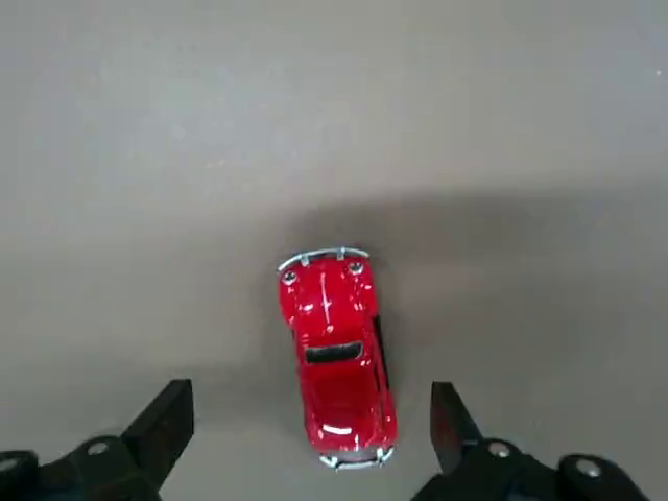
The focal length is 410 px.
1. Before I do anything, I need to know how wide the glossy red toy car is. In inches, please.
~1.6 in
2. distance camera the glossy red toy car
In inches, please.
~7.3 in
